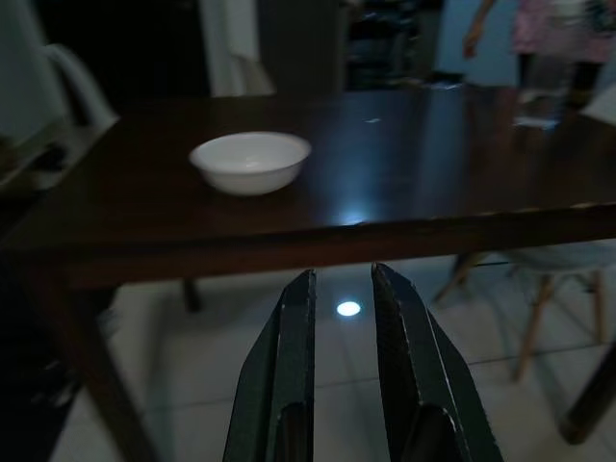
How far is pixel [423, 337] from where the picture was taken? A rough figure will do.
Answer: 78 mm
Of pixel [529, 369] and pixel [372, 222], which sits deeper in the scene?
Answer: pixel [529, 369]
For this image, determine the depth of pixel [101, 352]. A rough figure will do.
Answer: 519 mm
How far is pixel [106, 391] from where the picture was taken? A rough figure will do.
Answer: 541 mm
